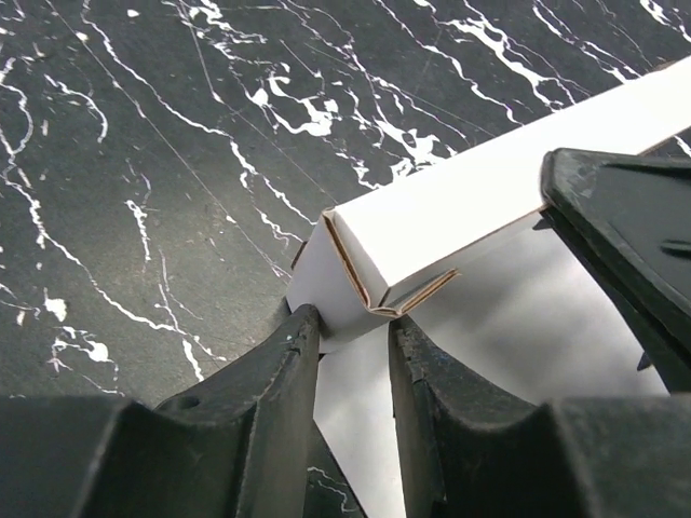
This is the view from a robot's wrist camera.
How close are the fingertips to the box at (x=385, y=250), distance-wise? Tell me briefly. Answer: Around 4.7 centimeters, I'd say.
